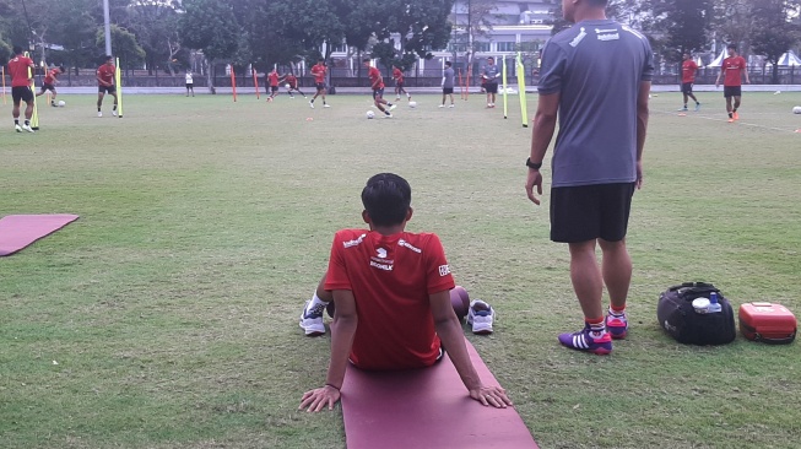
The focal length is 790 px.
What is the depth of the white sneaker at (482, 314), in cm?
462.9
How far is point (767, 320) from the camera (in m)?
4.285
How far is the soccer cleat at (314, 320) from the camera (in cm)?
456.2
